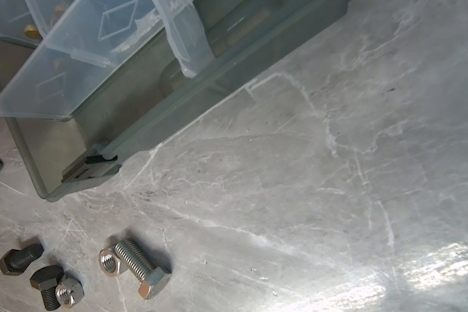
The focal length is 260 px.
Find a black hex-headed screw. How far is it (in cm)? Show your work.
Position in the image: (47, 277)
Opposite edges: (43, 303), (48, 266)
Size in pixels = √((48 − 43)² + (303 − 266)²) = 37 px
Physical size ≈ 3.6 cm
Depth = focal length × physical size / size in pixels = 260 × 3.6 / 37 = 25.3 cm
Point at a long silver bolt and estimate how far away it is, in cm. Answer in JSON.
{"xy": [123, 253], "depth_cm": 21.5}
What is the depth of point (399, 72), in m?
0.139
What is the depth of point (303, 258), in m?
0.174
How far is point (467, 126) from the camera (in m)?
0.132
